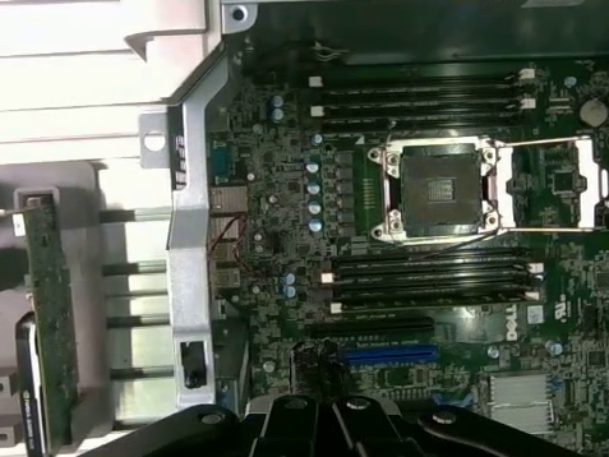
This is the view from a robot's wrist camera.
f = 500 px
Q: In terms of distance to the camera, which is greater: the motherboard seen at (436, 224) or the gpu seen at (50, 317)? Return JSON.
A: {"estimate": "motherboard"}
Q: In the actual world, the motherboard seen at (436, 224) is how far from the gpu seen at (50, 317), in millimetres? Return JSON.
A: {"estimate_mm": 264}
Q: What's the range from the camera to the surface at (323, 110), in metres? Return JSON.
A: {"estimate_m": 0.346}
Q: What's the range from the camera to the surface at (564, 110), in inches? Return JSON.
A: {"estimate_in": 14.3}
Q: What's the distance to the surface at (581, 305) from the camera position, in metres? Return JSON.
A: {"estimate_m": 0.374}
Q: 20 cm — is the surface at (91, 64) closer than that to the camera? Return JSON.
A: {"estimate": false}
